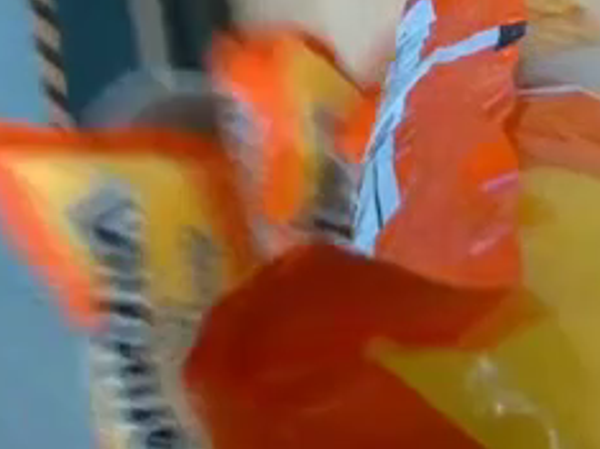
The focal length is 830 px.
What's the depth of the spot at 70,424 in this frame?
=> Depth: 348mm.
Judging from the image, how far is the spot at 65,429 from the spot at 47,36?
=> Somewhere around 149mm.
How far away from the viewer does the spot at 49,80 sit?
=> Its depth is about 343mm.
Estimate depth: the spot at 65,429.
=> Roughly 350mm.
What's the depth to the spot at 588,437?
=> Estimated at 49mm.
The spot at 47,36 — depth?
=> Maybe 343mm.
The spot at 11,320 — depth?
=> Roughly 360mm from the viewpoint.
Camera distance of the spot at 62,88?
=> That's 340mm.
